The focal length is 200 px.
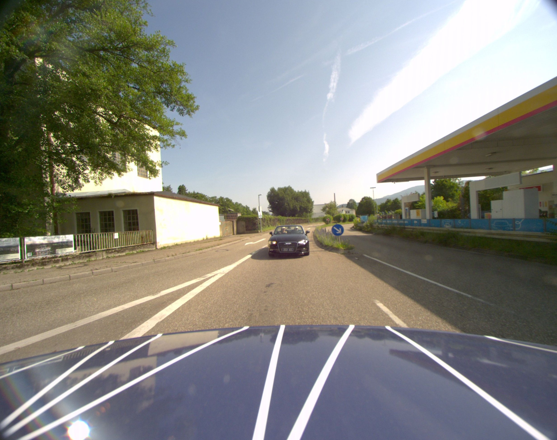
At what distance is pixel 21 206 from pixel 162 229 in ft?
19.7

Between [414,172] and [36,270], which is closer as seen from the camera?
[36,270]

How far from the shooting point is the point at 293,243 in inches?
339

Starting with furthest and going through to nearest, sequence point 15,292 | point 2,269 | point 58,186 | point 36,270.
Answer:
point 58,186 → point 2,269 → point 36,270 → point 15,292

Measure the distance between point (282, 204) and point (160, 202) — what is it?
5450 cm

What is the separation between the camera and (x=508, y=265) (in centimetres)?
627

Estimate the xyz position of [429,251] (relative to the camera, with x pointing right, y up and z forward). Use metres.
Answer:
(7.01, -1.46, 9.33)

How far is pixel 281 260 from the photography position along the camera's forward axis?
338 inches

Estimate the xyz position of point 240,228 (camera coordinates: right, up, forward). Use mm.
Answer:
(-5453, -1245, 29255)

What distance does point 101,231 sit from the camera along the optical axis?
519 inches

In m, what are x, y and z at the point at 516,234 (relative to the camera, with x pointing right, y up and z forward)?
(9.51, -0.60, 7.94)

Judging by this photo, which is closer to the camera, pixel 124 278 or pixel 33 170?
pixel 124 278

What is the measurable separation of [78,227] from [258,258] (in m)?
12.5

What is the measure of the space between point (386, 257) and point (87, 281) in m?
10.6

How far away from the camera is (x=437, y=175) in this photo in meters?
17.8

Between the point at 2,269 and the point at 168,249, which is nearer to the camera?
the point at 2,269

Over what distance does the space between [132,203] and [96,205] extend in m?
2.38

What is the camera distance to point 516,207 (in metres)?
8.35

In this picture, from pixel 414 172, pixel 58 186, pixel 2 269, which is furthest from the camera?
pixel 414 172

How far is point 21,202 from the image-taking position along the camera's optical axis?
8.04 meters

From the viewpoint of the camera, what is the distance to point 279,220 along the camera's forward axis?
139ft

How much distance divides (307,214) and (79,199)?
227ft

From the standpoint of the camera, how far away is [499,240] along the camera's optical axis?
300 inches
